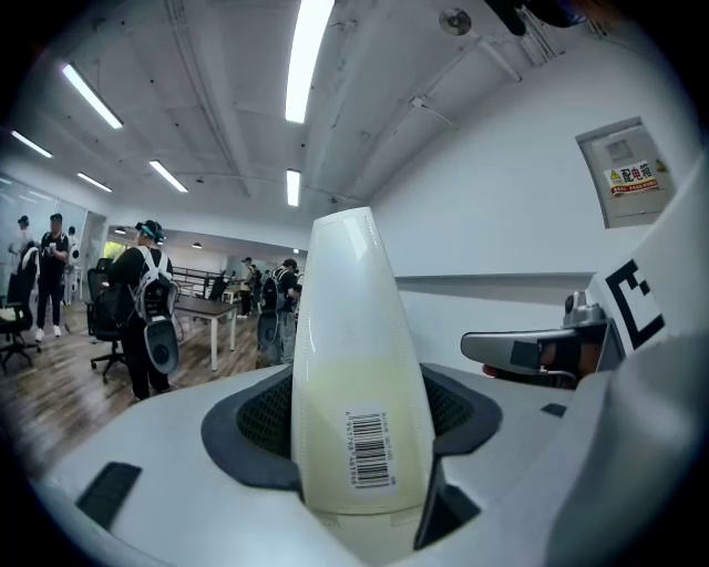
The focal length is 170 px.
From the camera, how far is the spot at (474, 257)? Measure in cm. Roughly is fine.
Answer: Its depth is about 106 cm.
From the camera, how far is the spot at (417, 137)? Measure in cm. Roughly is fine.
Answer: Its depth is about 156 cm.
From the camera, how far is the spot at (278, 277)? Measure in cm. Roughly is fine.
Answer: Its depth is about 208 cm.
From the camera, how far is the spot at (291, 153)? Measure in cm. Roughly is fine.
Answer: Its depth is about 241 cm.
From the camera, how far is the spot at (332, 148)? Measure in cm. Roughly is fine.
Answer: Its depth is about 218 cm.
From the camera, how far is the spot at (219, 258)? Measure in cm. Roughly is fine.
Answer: Its depth is about 505 cm.
